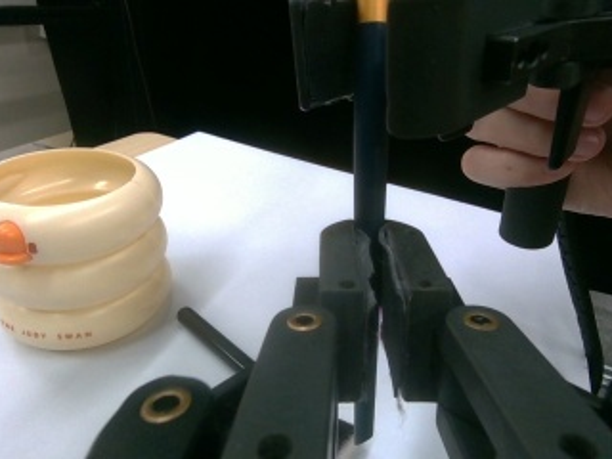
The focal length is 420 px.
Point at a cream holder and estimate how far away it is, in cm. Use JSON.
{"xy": [56, 211], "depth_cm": 20.7}
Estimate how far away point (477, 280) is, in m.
0.361
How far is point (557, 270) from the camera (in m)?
0.389
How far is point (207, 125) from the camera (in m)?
1.293
